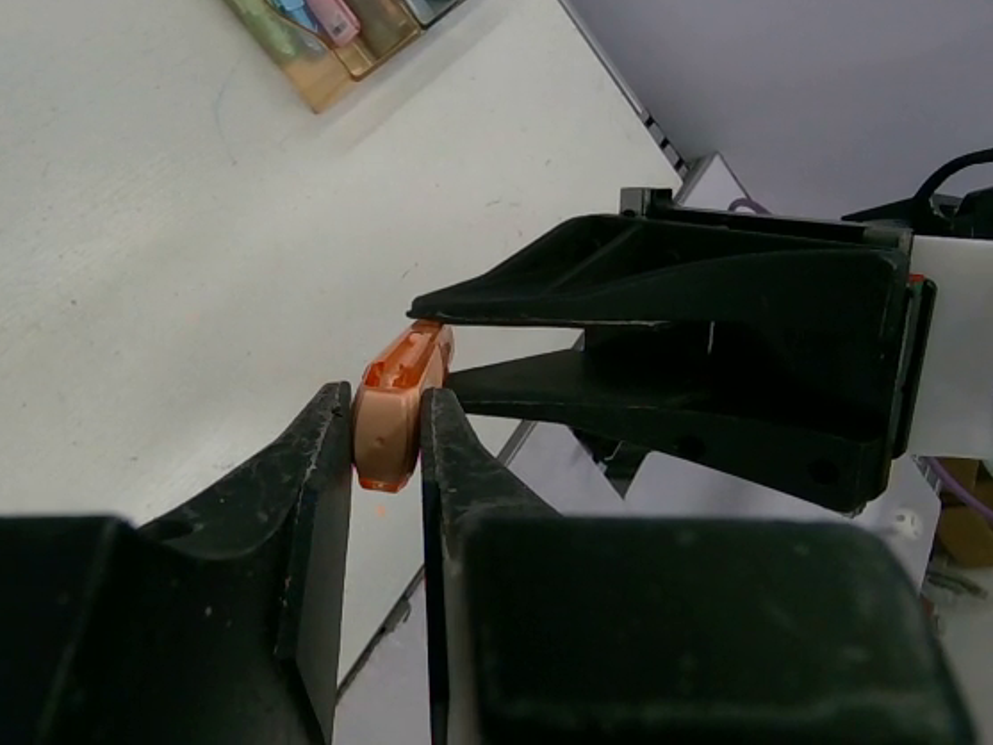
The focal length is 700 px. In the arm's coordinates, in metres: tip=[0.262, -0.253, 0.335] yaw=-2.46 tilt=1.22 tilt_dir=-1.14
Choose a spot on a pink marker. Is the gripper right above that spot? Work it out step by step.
Pink marker: at (339, 22)
Spot straight below the gripper: (389, 402)
Offset right in the picture ≈ 0.116 m, ignoring height (the point only appears left of the landing spot because of the viewpoint)
Offset up in the picture ≈ 0.329 m
Picture right, in the arm's axes = (cos(yaw), sin(yaw)) = (cos(-2.46), sin(-2.46)) = (-0.777, -0.630)
Picture up, in the arm's axes = (-sin(yaw), cos(yaw)) = (0.630, -0.777)
Move = offset right × picture right + offset up × picture up = 0.116 × (-0.777, -0.630) + 0.329 × (0.630, -0.777) = (0.117, -0.329) m
Goal = tip + move = (0.262, -0.253) + (0.117, -0.329) = (0.379, -0.582) m
Length of the move = √(0.117² + (-0.329)²) = 0.349 m
Lined up (within 0.02 m)? 0.349 ≥ 0.02, so no
